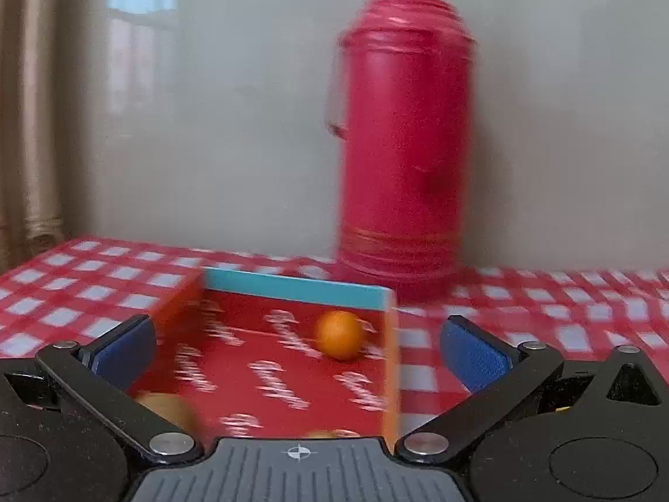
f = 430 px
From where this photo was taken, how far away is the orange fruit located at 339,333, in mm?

It's about 334 mm away.

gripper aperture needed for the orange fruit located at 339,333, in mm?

Looks like 39 mm.

